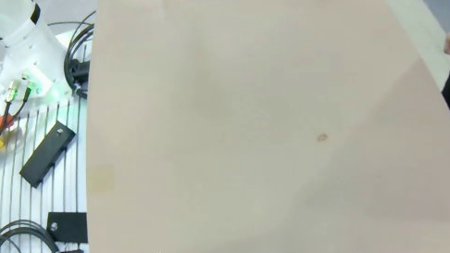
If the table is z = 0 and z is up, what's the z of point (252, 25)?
Its height is 0 millimeters.
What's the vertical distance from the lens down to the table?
The camera is at 429 millimeters.
